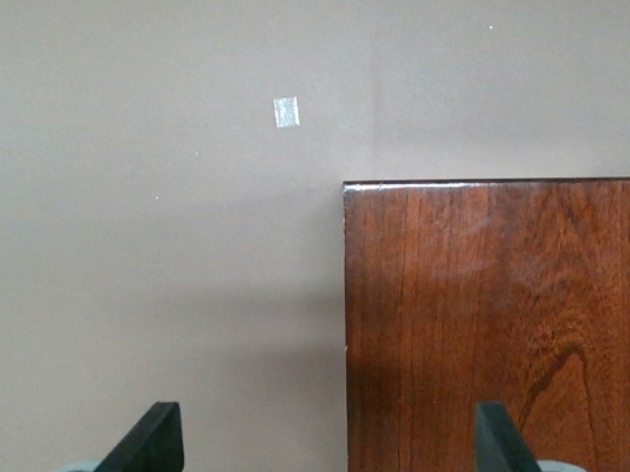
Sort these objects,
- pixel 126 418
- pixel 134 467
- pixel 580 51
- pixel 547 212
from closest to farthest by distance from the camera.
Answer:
pixel 134 467
pixel 547 212
pixel 580 51
pixel 126 418

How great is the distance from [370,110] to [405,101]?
0.038m

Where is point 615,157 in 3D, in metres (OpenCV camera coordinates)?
(0.321, -0.084, 0.522)

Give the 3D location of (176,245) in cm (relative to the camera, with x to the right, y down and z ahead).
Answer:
(-15.0, 1.1, 55.3)

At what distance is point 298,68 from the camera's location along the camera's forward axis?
1.734ft

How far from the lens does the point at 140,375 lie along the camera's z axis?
0.569m

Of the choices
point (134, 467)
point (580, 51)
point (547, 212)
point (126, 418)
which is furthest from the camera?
point (126, 418)

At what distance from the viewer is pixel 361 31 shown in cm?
52.2

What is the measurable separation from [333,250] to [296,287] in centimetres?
5.7

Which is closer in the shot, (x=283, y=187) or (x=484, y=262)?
(x=484, y=262)

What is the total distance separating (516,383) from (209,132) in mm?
384

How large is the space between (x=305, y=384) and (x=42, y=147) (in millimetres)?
383

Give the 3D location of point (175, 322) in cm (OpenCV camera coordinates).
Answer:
(-15.4, 9.6, 56.1)

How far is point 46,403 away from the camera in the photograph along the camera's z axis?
0.578 metres

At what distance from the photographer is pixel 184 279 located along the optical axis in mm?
556

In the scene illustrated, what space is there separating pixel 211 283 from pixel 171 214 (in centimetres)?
8.6

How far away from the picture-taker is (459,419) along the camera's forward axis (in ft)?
1.121

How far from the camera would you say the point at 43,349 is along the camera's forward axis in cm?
57.1

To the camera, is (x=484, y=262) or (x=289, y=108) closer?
(x=484, y=262)

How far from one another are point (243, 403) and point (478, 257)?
35.0cm

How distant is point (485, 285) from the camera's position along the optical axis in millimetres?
332

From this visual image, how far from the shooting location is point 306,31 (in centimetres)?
52.5
